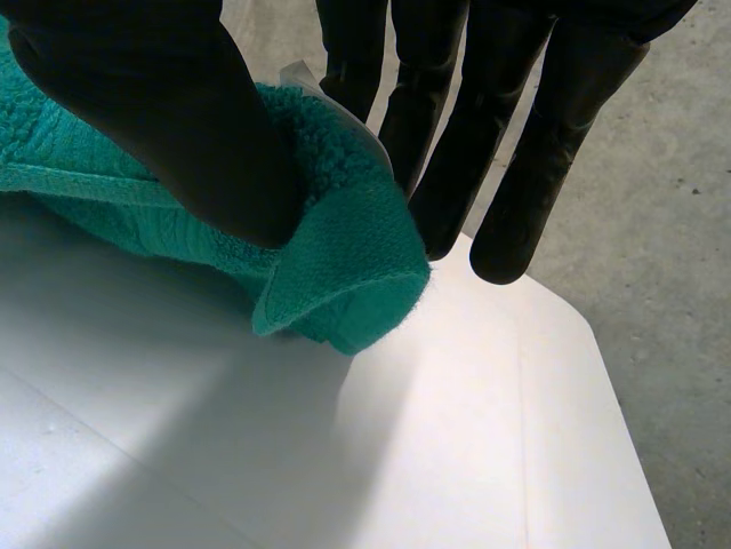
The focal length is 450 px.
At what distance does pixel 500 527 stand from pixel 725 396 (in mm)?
584

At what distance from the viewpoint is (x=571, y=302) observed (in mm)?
655

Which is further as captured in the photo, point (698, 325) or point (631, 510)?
point (698, 325)

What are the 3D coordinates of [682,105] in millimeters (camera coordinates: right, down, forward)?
(384, -197, 533)

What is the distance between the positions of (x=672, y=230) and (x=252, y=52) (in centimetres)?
63.1

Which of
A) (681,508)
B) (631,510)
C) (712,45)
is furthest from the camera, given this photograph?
(681,508)

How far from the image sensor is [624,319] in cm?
64.4

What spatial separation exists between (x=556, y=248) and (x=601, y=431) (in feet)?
0.985

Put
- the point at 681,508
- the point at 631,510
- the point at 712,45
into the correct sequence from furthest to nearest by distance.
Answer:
the point at 681,508 → the point at 712,45 → the point at 631,510

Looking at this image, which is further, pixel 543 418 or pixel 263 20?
pixel 263 20

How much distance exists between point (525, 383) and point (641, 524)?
0.412 ft

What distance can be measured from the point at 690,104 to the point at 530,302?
0.982 ft

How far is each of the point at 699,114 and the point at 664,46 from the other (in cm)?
9.2

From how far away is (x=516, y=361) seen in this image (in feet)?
1.385

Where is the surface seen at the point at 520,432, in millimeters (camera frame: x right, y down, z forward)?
(118, 120, 332)

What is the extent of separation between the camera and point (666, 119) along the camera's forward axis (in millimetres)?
543

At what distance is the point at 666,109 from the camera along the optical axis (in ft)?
1.769

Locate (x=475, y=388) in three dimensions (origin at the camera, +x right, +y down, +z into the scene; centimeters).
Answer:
(8.9, 9.2, 35.1)

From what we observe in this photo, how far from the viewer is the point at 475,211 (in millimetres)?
651

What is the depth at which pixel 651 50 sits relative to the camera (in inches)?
20.58

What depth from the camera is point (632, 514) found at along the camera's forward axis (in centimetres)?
32.8

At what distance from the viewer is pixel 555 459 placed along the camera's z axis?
329 mm

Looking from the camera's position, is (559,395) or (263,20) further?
(263,20)
